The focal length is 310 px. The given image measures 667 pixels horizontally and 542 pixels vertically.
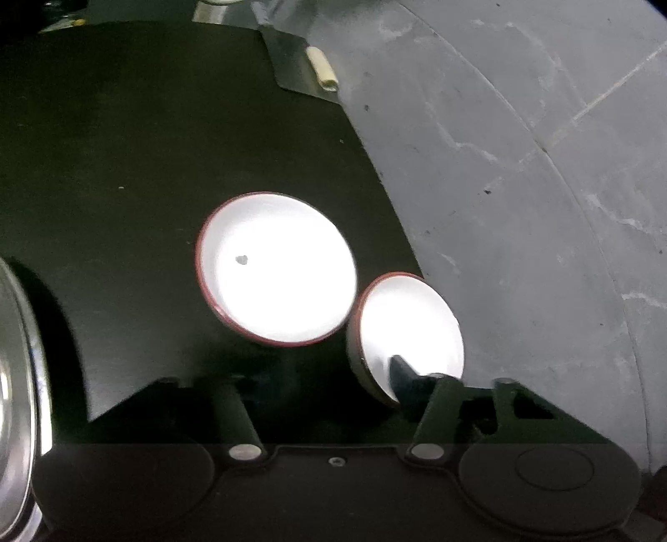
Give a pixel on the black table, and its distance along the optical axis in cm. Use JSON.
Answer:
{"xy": [125, 146], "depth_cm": 17.4}

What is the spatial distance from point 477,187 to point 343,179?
116 mm

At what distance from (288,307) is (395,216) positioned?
0.155 m

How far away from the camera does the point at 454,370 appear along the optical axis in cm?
19.1

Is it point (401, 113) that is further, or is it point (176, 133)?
point (401, 113)

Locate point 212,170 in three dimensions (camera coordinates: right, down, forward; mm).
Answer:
(-90, -86, 203)

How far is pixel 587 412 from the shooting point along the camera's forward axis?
0.498 ft

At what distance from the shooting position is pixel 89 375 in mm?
120

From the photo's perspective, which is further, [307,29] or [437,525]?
[307,29]

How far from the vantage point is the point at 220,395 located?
0.084 metres

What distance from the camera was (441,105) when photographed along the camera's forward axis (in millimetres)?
221

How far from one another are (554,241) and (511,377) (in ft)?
0.352

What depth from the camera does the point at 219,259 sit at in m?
0.157

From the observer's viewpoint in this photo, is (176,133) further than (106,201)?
Yes

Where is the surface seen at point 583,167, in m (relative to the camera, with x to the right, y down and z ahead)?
(0.157, -0.076, 0.140)

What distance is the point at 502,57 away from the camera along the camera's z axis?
162mm

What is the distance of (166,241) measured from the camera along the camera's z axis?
169 millimetres

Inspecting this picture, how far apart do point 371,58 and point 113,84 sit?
265mm

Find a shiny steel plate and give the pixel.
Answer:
(21, 375)
